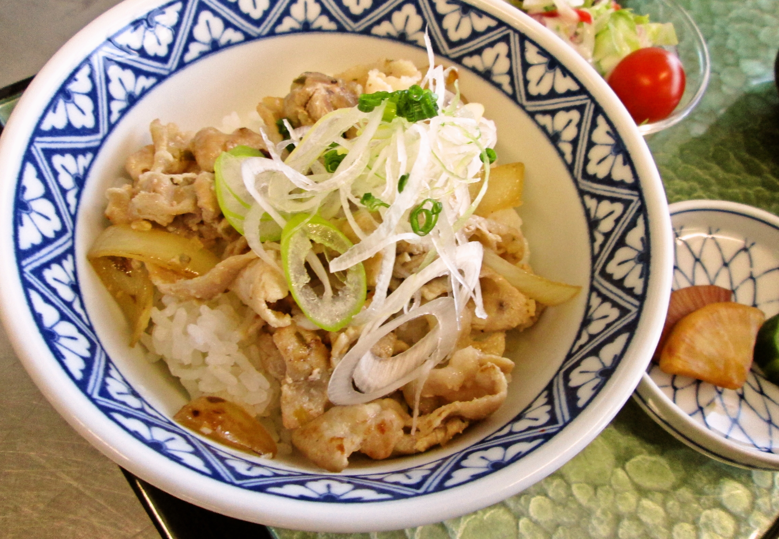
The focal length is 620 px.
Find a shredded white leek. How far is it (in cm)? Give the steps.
Pixel: (378, 175)
Opposite edges: (397, 387), (425, 35)
Size in pixels = √((425 − 397)² + (387 − 35)²) = 353 px
Physical size ≈ 9.9 cm
Depth = focal length × physical size / size in pixels = 620 × 9.9 / 353 = 17.4 cm
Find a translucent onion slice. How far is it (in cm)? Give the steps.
Pixel: (155, 249)
Opposite edges: (97, 238), (217, 262)
Size in pixels = √((217 − 97)² + (262 − 238)²) = 122 px
Physical size ≈ 3.6 cm
Depth = focal length × physical size / size in pixels = 620 × 3.6 / 122 = 18.3 cm
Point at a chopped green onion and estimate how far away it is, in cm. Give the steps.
Pixel: (300, 277)
Opposite edges: (295, 215), (342, 327)
Size in pixels = √((342 − 295)² + (327 − 215)²) = 121 px
Physical size ≈ 3.3 cm
Depth = focal length × physical size / size in pixels = 620 × 3.3 / 121 = 16.9 cm
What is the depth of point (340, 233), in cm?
17.2
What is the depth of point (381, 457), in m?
0.17
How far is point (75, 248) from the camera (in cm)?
17.3
